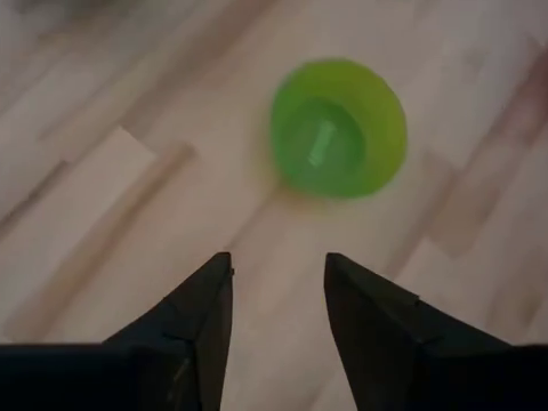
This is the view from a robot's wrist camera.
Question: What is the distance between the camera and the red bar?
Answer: Red bar not visible

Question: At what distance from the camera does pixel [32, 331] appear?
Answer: 259 mm

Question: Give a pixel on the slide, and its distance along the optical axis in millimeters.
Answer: No slide visible

